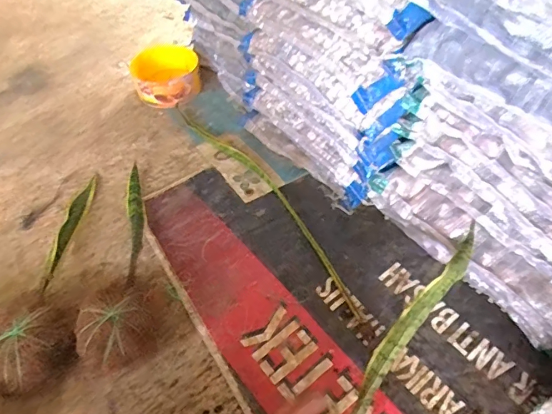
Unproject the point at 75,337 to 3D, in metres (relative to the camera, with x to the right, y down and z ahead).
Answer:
(-0.262, 0.170, 0.576)

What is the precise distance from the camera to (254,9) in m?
0.683

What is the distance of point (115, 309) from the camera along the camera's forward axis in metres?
0.578

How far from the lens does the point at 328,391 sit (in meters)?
0.575

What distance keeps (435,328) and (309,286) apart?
18.6 cm

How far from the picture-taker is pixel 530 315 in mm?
573

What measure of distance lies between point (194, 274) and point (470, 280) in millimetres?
416

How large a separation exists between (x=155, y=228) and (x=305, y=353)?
1.050 feet

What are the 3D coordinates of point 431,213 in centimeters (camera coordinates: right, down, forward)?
(22.9, 0.9, 65.3)

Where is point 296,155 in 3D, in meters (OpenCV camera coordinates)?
(0.037, -0.094, 0.810)

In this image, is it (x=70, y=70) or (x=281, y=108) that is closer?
(x=281, y=108)

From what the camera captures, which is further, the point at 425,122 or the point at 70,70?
the point at 70,70

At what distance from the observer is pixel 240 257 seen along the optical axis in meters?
0.703

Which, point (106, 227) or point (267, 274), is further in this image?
point (106, 227)

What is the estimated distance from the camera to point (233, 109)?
0.924 m

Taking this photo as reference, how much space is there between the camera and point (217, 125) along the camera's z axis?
88.5 cm

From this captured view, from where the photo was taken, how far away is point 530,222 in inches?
21.13

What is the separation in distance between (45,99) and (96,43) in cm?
24.8

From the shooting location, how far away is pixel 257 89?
0.801 meters

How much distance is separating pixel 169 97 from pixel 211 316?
488mm

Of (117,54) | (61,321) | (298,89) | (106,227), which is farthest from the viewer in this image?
(117,54)

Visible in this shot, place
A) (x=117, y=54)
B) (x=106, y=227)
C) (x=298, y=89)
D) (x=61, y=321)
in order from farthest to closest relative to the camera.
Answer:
(x=117, y=54)
(x=106, y=227)
(x=298, y=89)
(x=61, y=321)

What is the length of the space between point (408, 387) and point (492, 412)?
0.103 meters
